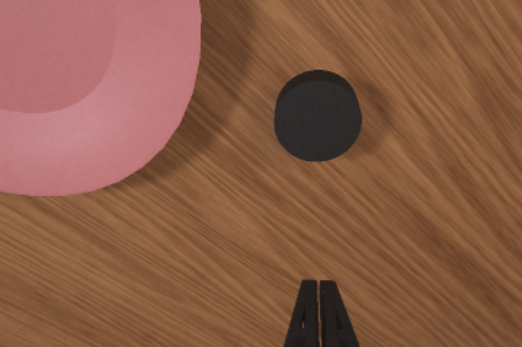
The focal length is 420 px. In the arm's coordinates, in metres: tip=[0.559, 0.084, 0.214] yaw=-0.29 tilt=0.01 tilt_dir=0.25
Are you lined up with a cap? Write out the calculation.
Cap: at (317, 116)
Spot straight below the gripper: (309, 132)
Offset right in the picture ≈ 0.004 m
Offset up in the picture ≈ 0.011 m
Picture right, in the arm's axes = (cos(yaw), sin(yaw)) = (cos(-0.29), sin(-0.29)) = (0.958, -0.286)
Picture up, in the arm's axes = (-sin(yaw), cos(yaw)) = (0.286, 0.958)
Move = offset right × picture right + offset up × picture up = 0.004 × (0.958, -0.286) + 0.011 × (0.286, 0.958) = (0.007, 0.009) m
Target = tip + move = (0.559, 0.084) + (0.007, 0.009) = (0.566, 0.093) m
Length of the move = √(0.007² + 0.009²) = 0.011 m
Lined up (within 0.02 m)? 0.011 < 0.02, so yes
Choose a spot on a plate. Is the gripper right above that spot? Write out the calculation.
Plate: at (47, 52)
Spot straight below the gripper: (309, 132)
Offset right in the picture ≈ -0.153 m
Offset up in the picture ≈ 0.039 m
Picture right, in the arm's axes = (cos(yaw), sin(yaw)) = (cos(-0.29), sin(-0.29)) = (0.958, -0.286)
Picture up, in the arm's axes = (-sin(yaw), cos(yaw)) = (0.286, 0.958)
Move = offset right × picture right + offset up × picture up = -0.153 × (0.958, -0.286) + 0.039 × (0.286, 0.958) = (-0.135, 0.081) m
Target = tip + move = (0.559, 0.084) + (-0.135, 0.081) = (0.424, 0.165) m
Length of the move = √((-0.135)² + 0.081²) = 0.157 m
Lined up (within 0.02 m)? 0.157 ≥ 0.02, so no
